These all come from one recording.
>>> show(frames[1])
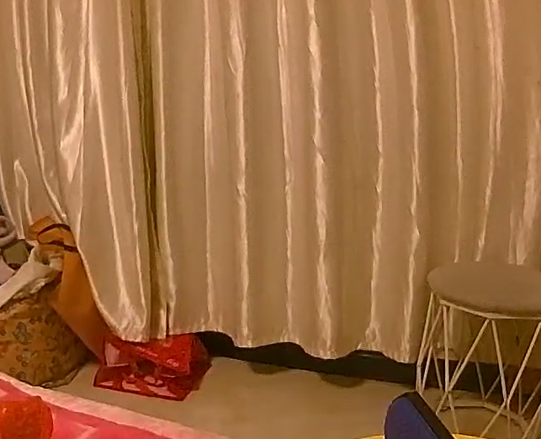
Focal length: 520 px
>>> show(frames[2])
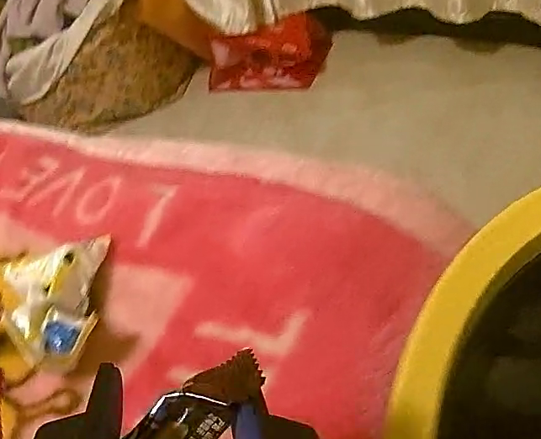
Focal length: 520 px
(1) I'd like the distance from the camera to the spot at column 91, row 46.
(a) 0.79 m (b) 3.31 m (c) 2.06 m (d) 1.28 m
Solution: (d) 1.28 m
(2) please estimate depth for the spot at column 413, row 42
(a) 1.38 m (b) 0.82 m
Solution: (a) 1.38 m
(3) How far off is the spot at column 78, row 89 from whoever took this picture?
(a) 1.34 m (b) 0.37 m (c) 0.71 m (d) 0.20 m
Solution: (a) 1.34 m
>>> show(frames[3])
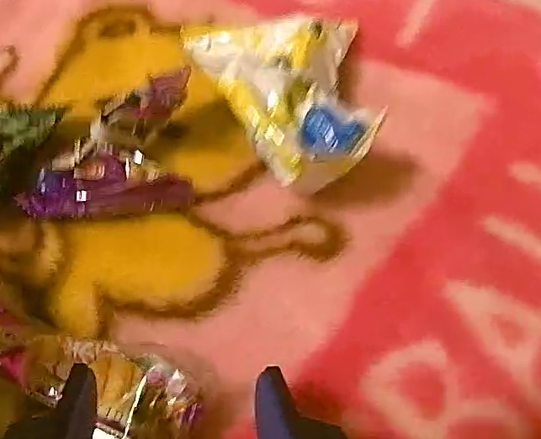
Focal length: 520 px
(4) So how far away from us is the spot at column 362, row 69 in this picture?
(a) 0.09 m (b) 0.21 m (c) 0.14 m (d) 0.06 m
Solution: (b) 0.21 m
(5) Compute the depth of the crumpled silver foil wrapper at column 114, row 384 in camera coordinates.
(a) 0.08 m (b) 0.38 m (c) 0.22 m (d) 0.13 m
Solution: (d) 0.13 m
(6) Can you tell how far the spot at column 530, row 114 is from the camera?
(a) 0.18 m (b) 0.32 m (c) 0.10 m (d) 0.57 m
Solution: (a) 0.18 m
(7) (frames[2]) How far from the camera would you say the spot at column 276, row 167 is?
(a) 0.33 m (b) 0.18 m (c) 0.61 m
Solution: (a) 0.33 m
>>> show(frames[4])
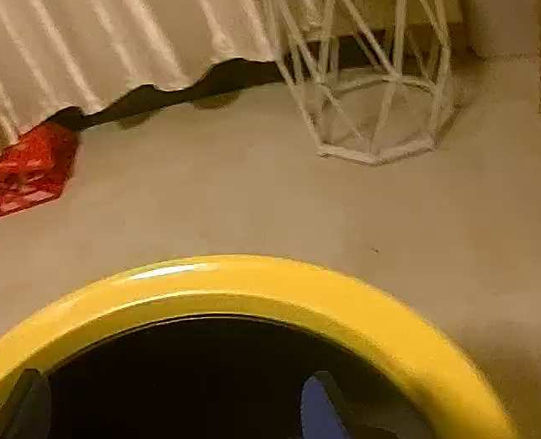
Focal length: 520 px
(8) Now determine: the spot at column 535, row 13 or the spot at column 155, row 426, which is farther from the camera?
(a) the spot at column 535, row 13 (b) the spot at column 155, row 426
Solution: (a) the spot at column 535, row 13
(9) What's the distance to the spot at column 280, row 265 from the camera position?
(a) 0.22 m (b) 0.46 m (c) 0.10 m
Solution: (a) 0.22 m
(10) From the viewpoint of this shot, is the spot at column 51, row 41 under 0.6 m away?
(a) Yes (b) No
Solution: (b) No
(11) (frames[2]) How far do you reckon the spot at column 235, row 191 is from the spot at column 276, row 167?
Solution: 0.03 m
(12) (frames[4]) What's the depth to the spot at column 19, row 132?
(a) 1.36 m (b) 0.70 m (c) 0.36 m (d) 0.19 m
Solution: (a) 1.36 m
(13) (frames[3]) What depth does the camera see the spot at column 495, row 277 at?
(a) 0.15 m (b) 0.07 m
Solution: (a) 0.15 m
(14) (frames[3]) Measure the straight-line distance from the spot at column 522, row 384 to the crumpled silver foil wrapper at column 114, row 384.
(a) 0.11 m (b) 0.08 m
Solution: (a) 0.11 m
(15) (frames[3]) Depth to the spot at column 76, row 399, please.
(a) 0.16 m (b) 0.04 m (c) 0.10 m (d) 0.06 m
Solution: (c) 0.10 m
